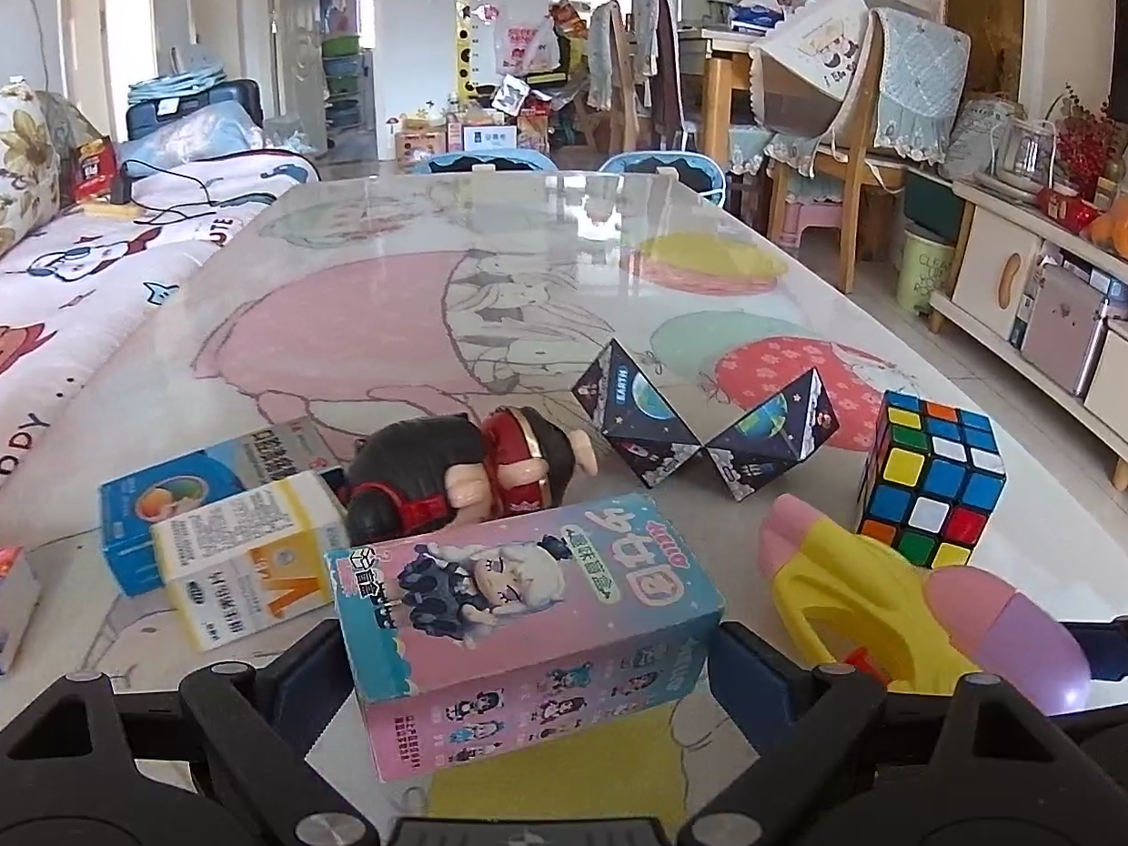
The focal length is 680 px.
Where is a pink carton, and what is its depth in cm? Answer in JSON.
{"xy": [507, 634], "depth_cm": 12.4}
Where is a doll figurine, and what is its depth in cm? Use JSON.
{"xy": [441, 470], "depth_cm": 21.2}
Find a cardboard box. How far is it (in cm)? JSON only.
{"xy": [239, 565], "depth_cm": 19.3}
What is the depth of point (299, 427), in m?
0.270
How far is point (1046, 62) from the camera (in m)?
1.108
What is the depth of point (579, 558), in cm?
14.0
